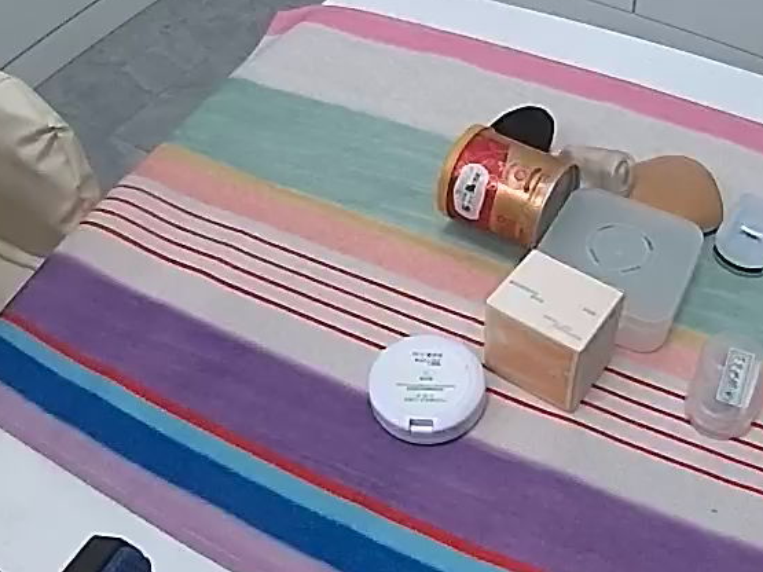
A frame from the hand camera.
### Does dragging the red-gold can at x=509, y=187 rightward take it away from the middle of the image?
yes

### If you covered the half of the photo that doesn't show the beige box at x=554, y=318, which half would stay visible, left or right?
right

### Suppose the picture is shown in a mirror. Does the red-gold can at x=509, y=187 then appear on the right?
no

